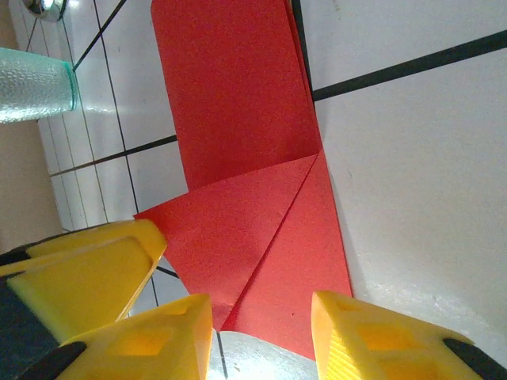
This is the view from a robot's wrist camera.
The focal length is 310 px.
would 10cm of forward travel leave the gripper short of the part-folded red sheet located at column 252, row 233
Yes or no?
no

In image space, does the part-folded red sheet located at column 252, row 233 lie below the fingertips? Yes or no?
No.

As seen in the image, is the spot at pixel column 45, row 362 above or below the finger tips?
The spot at pixel column 45, row 362 appears below the finger tips in the image.

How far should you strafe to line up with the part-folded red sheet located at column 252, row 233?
Best guess: 0.3cm to the left.

